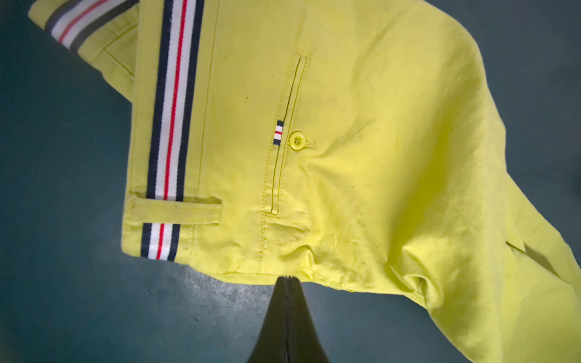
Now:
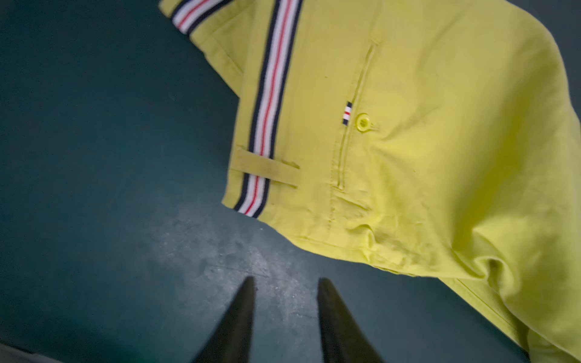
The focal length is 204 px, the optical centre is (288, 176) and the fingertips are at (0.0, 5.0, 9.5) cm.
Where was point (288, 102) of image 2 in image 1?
[196, 133]
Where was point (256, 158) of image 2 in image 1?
[158, 204]
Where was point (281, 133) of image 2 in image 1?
[192, 168]
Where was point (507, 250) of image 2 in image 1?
[432, 267]
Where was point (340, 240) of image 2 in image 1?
[274, 269]
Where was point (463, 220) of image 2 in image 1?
[397, 235]
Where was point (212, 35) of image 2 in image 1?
[107, 50]
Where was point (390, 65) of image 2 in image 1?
[323, 78]
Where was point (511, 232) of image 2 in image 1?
[435, 250]
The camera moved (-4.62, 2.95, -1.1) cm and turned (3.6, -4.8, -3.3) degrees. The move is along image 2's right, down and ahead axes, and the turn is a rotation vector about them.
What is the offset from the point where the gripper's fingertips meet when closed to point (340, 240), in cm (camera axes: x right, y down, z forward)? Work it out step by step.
Match in image 1: (274, 269)
Lens distortion: small
Corrected for the turn = (274, 269) rotated by (-3.6, 4.8, 3.3) degrees = (285, 284)
Shift in x = 285 - 340 = -55 px
Pixels from centre = 285 - 288 = -3 px
Depth = (focal length · move right - pixels from centre · move ahead) / shift = (204 · (-4.62) - (-3) · (-1.1)) / (-55) = (-942.48 - 3.3) / (-55) = -945.78 / (-55) = 17.2 cm
Right of the camera ≈ 4.4 cm
Down from the camera ≈ 5.1 cm
From the fingertips = (right, down, depth) - fingertips = (4.4, 5.1, 17.2) - (0.0, 5.0, 9.5) = (4.4, 0.1, 7.7) cm
Is that point where the fingertips would close? no
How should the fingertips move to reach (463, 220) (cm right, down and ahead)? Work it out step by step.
Match in image 1: (397, 235)
Lens distortion: small
Corrected for the turn = (397, 235) rotated by (-3.6, 4.8, 3.3) degrees = (419, 260)
Shift in x = 419 - 463 = -44 px
Pixels from centre = 419 - 288 = 131 px
Depth = (focal length · move right - pixels from centre · move ahead) / shift = (204 · (-4.62) - 131 · (-1.1)) / (-44) = (-942.48 - (-144.1)) / (-44) = -798.38 / (-44) = 18.1 cm
Right of the camera ≈ 15.6 cm
Down from the camera ≈ 3.7 cm
From the fingertips = (right, down, depth) - fingertips = (15.6, 3.7, 18.1) - (0.0, 5.0, 9.5) = (15.6, -1.3, 8.6) cm
Is that point where the fingertips would close? no
